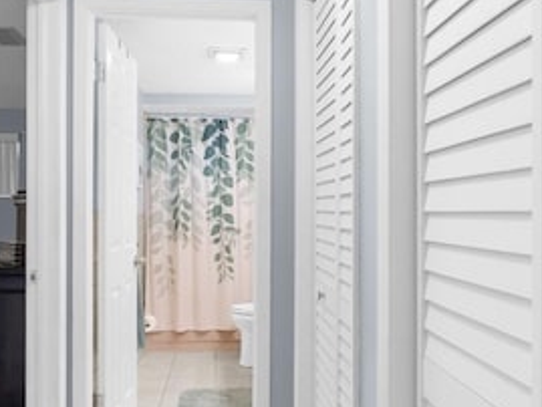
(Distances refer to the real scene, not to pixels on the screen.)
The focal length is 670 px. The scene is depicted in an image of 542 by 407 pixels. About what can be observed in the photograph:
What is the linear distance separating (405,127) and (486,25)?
0.33m

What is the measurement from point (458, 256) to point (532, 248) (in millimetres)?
280

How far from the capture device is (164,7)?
9.29 ft

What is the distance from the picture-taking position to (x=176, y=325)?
5937 millimetres

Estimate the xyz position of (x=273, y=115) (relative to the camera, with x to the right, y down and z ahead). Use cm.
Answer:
(1, -36, 283)

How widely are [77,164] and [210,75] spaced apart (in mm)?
2540

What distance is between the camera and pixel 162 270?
5.94 metres

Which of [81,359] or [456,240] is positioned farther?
[81,359]

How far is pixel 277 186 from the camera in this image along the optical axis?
283 cm

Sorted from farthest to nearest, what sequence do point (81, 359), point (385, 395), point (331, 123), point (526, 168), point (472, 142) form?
point (81, 359)
point (331, 123)
point (385, 395)
point (472, 142)
point (526, 168)

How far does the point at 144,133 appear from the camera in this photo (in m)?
5.85

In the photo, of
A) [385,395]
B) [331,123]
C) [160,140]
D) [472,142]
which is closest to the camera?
[472,142]

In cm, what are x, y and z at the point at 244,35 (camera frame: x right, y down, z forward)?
(-16, -100, 405)

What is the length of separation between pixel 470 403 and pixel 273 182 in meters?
1.91

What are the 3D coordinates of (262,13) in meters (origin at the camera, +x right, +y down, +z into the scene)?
(-0.03, -0.80, 2.86)

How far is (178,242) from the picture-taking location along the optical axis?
19.5ft

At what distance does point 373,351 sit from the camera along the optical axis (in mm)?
1392

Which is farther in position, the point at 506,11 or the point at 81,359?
the point at 81,359

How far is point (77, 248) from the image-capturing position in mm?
2726

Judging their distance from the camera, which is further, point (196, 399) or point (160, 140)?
point (160, 140)

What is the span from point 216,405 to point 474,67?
3397 millimetres

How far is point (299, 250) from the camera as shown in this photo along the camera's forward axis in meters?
2.68

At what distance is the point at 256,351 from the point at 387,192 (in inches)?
68.2
